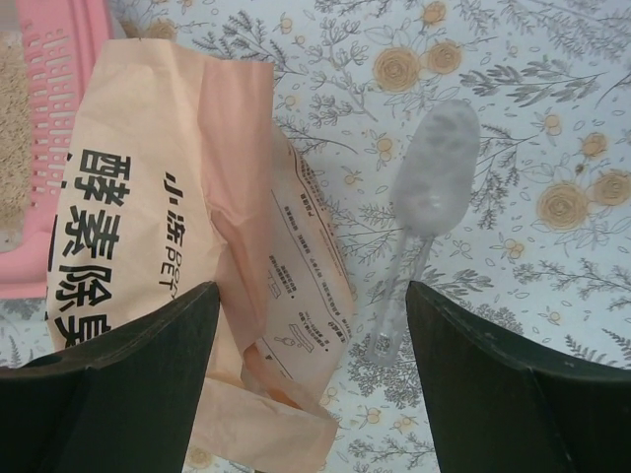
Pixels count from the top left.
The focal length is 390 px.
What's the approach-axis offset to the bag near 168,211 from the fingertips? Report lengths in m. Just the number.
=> 0.040
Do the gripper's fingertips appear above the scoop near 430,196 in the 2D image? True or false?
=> False
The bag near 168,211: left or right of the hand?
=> left
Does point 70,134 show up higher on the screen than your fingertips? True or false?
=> True
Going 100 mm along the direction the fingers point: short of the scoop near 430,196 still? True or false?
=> True
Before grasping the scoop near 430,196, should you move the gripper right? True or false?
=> True
